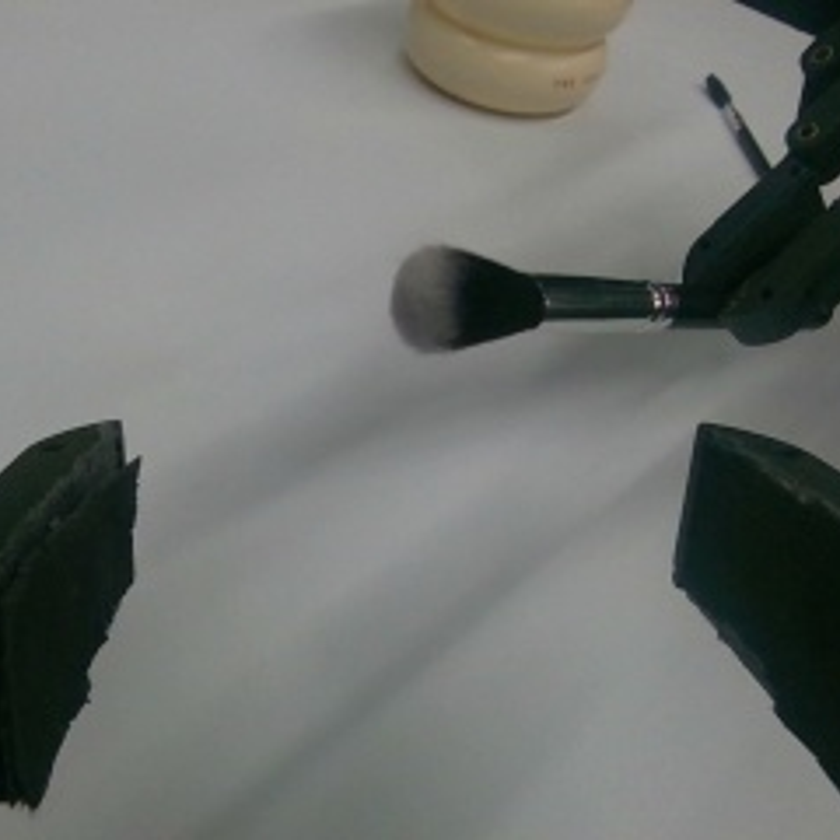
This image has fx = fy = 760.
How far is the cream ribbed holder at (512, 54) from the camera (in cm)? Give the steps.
Physical size: about 9.0 cm
Opposite edges: (411, 57), (603, 57)
Apparent size = 603 - 411 = 192 px
Depth = focal length * physical size / apparent size = 760 * 9.0 / 192 = 35.6 cm
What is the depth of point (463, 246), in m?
0.295
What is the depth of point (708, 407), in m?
0.260
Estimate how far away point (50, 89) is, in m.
0.319
